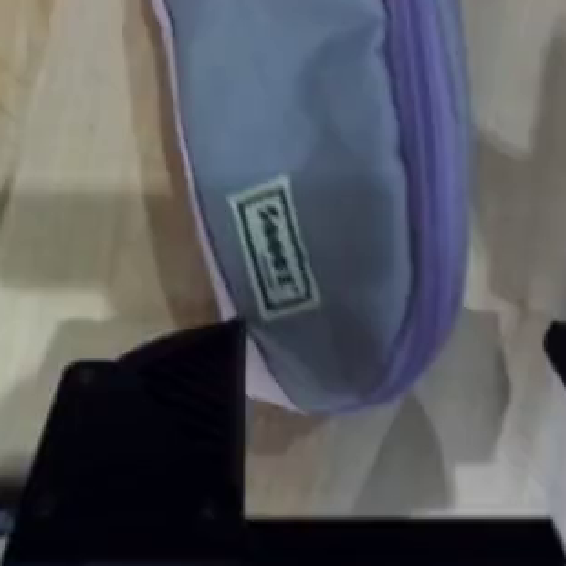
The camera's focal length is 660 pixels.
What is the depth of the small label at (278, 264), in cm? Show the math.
Physical size ~ 4.0 cm
Edge pixels: (258, 187), (291, 312)
Size in pixels = sqrt((291 - 258)**2 + (312 - 187)**2) = 129 px
Depth = focal length * physical size / size in pixels = 660 * 4.0 / 129 = 20.5 cm
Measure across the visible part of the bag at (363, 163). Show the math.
Physical size ~ 8.7 cm
Edge pixels: (191, 187), (470, 149)
Size in pixels = sqrt((470 - 191)**2 + (187 - 149)**2) = 282 px
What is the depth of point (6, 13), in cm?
23.7
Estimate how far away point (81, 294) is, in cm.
23.9
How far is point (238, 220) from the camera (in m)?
0.208
